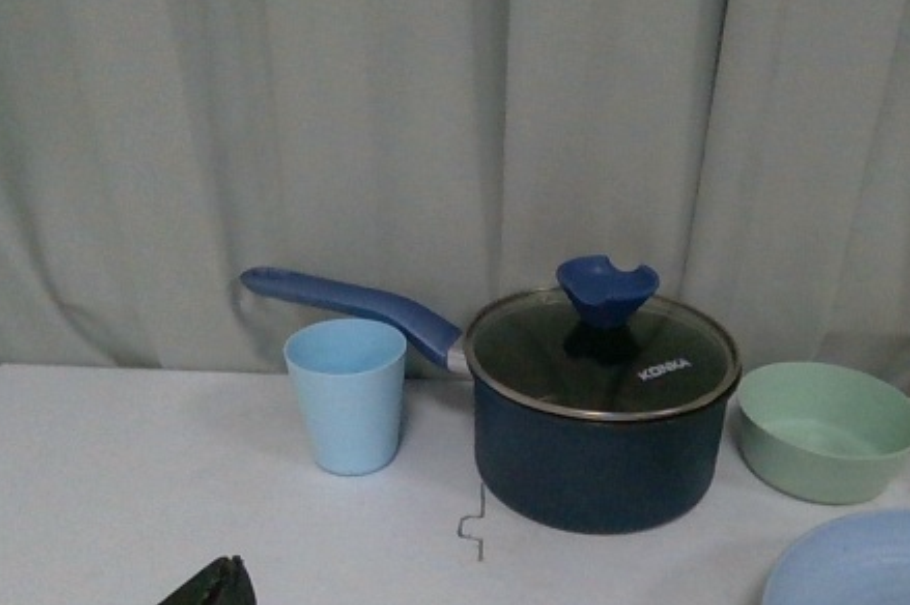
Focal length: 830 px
Input: sideways move needed to align with the light blue plate at pixel (844, 591)?
Output: Right by 17.7cm.
Input: Project the fingertip-to-light blue plate at pixel (844, 591) vector onto the approach axis: how long is it?
Output: Roughly 24.8cm.
Input: Tell me whether the hand should shift up or down, as the wrist camera sees it, to point at the light blue plate at pixel (844, 591).
Output: Down.
